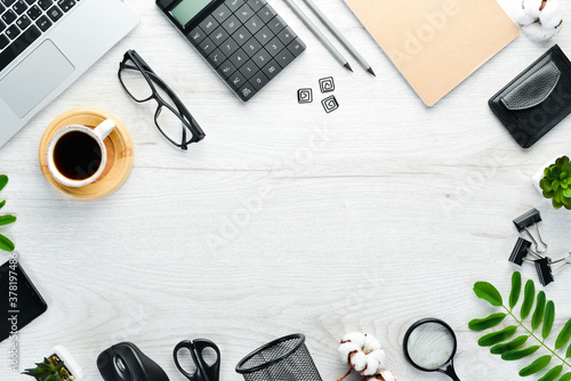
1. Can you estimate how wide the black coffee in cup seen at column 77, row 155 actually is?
6.1 centimetres
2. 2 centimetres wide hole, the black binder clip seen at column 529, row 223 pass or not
no
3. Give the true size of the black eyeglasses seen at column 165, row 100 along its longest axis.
14.0 centimetres
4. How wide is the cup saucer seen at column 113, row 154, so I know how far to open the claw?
11.8 centimetres
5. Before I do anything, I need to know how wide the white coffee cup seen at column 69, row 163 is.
7.4 centimetres
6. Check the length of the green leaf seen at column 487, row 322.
5.2 centimetres
